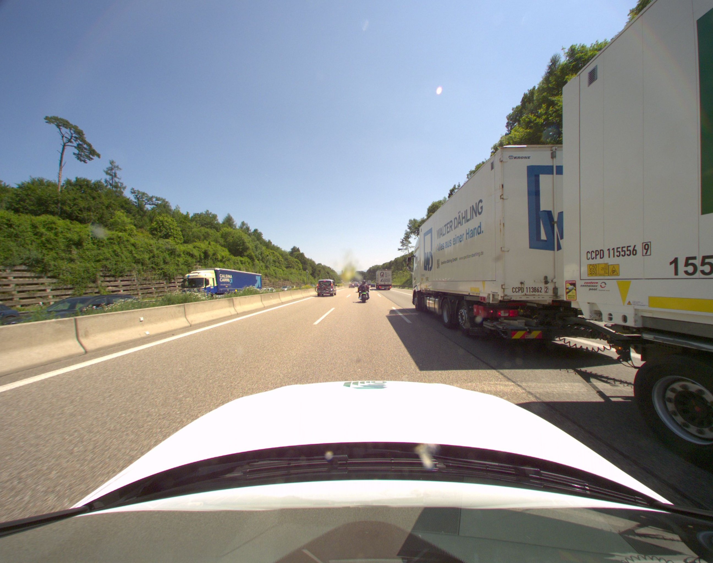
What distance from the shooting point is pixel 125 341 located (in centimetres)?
684

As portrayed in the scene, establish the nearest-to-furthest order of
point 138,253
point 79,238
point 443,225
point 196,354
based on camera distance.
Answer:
point 196,354 < point 443,225 < point 79,238 < point 138,253

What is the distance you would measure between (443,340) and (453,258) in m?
2.40

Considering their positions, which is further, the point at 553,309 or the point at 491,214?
the point at 553,309

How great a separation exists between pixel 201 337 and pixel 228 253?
72.2 meters

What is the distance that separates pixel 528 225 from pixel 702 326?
105 inches

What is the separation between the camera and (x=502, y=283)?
501cm

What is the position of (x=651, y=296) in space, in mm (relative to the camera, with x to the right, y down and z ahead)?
(2630, 149, 2417)

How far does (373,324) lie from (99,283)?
117 ft

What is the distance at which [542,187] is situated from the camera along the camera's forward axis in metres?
4.43

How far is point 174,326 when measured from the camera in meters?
8.75

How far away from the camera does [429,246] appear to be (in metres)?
10.3

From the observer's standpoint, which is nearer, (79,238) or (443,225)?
(443,225)

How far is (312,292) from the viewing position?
107 feet

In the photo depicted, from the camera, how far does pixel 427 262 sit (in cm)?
1077

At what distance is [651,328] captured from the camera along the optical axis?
95.9 inches

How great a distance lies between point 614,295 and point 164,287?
157 ft

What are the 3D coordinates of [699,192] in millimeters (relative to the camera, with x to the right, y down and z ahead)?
(2633, -672, 2076)

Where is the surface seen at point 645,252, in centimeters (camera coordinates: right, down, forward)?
(260, -25, 245)

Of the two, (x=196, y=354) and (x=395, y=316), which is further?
(x=395, y=316)

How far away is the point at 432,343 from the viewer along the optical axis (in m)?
6.41

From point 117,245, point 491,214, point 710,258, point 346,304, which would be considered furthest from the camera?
point 117,245

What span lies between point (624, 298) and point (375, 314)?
31.8ft
